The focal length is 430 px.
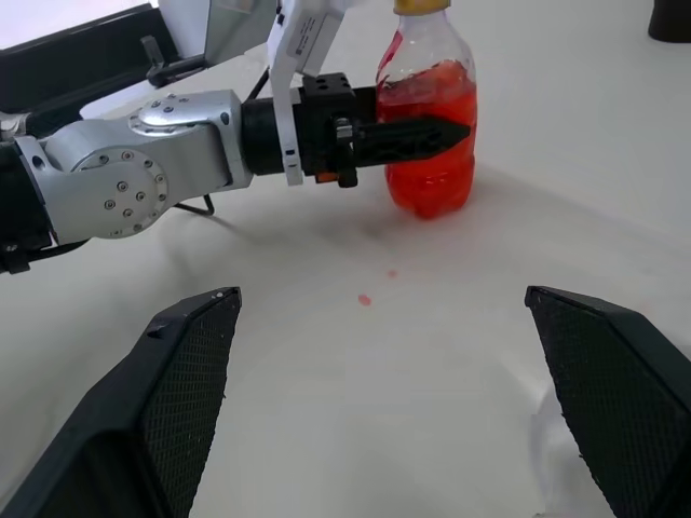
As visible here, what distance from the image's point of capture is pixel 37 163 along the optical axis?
0.226m

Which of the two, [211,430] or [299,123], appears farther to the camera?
[299,123]

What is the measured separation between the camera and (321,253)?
0.318 metres

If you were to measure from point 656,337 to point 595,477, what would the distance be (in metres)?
0.029

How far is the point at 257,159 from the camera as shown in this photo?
274 millimetres

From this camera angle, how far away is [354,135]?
0.254 metres

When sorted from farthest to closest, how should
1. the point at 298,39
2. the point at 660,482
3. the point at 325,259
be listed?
the point at 325,259 > the point at 298,39 > the point at 660,482

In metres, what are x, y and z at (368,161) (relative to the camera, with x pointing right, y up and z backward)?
(0.017, 0.062, -0.267)

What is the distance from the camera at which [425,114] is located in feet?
0.858

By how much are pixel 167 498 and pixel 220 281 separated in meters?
0.263

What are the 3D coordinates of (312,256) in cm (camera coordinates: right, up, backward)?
(-2.2, 0.2, -31.8)

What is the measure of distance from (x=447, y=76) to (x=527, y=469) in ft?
0.708

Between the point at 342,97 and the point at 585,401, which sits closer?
the point at 585,401

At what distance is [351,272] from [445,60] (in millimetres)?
147

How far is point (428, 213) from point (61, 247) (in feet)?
0.796

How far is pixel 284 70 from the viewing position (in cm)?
23.5

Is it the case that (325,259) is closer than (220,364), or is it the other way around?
(220,364)

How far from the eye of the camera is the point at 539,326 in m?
0.101

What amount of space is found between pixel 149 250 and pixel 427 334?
24.8 cm

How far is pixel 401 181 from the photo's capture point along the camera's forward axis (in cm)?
30.2

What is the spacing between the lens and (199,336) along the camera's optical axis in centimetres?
7.7

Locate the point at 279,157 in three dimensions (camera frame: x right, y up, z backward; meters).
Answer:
(-0.040, 0.066, -0.273)

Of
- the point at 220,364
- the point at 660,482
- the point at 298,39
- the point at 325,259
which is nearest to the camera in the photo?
the point at 660,482
